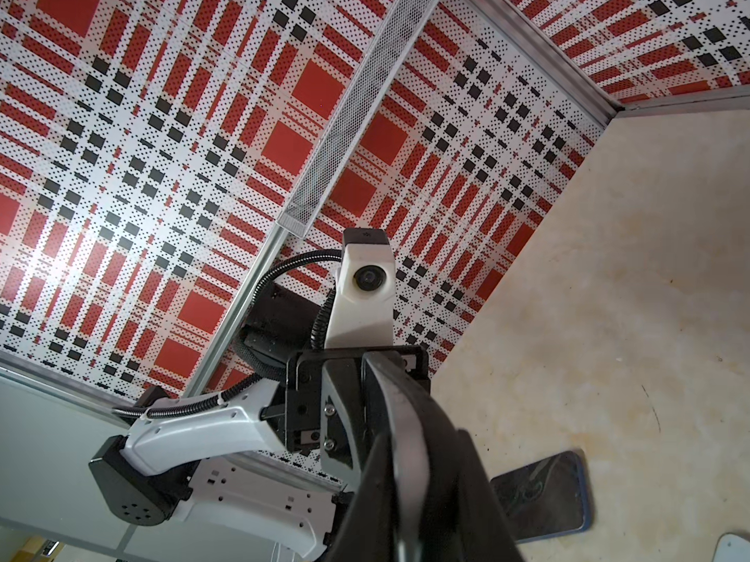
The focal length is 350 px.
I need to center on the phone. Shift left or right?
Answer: Right.
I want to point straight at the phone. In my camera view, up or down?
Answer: Down.
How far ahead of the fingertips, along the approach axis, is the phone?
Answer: 175 mm.
